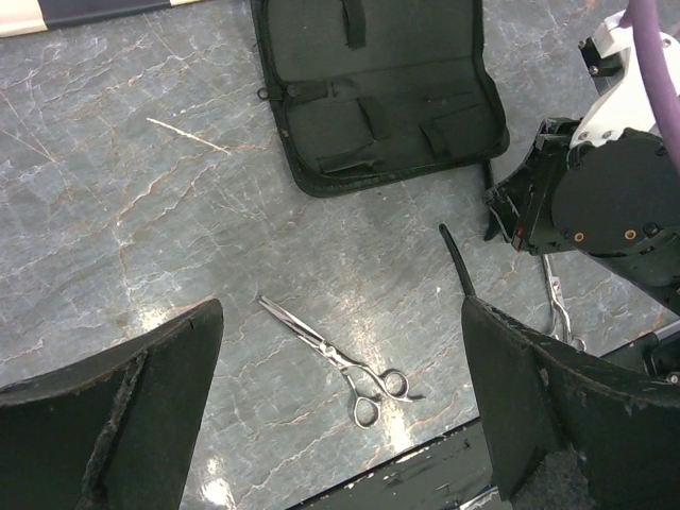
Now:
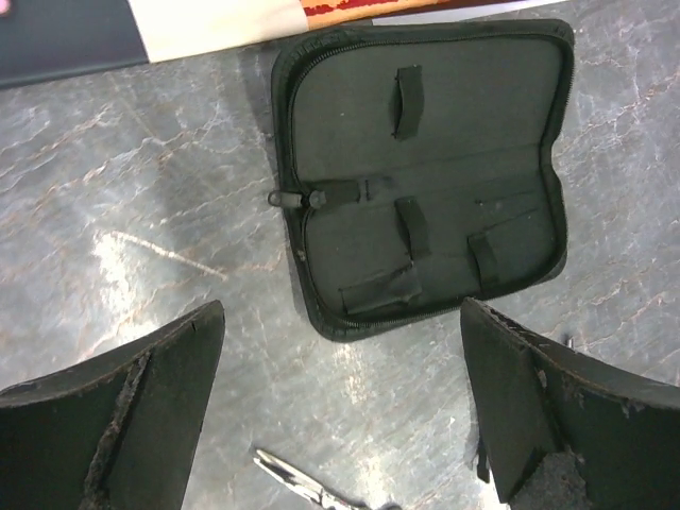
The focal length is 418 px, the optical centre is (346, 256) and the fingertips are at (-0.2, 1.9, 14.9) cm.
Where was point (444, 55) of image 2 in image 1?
out of view
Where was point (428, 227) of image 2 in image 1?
[386, 117]
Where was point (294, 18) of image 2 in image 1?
out of view
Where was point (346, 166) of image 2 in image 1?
[314, 70]
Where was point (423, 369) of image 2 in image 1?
[402, 238]
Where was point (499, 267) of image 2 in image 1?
[450, 145]
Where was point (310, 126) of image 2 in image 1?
[282, 37]
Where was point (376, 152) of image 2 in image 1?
[336, 59]
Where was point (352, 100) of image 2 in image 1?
[310, 17]
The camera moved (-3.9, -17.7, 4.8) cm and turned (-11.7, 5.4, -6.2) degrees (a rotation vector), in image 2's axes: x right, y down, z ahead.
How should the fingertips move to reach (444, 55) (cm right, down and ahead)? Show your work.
In image 1: out of view, so can't triangulate
Estimated depth ≈ 24.8 cm
Right of the camera = (x - centre x) · depth / focal length = (444 - 346) · 24.8 / 418 = 5.8 cm
Down from the camera = (y - centre y) · depth / focal length = (55 - 256) · 24.8 / 418 = -11.9 cm
From the fingertips = (right, down, depth) - fingertips = (5.8, -11.9, 24.8) - (-0.2, 1.9, 14.9) = (6.0, -13.8, 9.9) cm
Is that point where the fingertips would close? no
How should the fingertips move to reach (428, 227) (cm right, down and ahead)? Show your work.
In image 1: (386, 117)
Lens distortion: small
Without the rotation = (386, 117) rotated by (11.7, -5.4, 6.2) degrees = (369, 19)
Disparity in y = 19 - 227 = -208 px
Pixels from centre = 19 - 256 = -237 px
Depth = (focal length · move down - pixels from centre · move ahead) / disparity = (418 · (-17.7) - (-237) · 4.8) / (-208) = (-7398.6 - (-1137.6)) / (-208) = -6261 / (-208) = 30.1 cm
Right of the camera = (x - centre x) · depth / focal length = (428 - 346) · 30.1 / 418 = 5.9 cm
Down from the camera = (y - centre y) · depth / focal length = (227 - 256) · 30.1 / 418 = -2.1 cm
From the fingertips = (right, down, depth) - fingertips = (5.9, -2.1, 30.1) - (-0.2, 1.9, 14.9) = (6.1, -4.0, 15.2) cm
Is that point where the fingertips would close? no
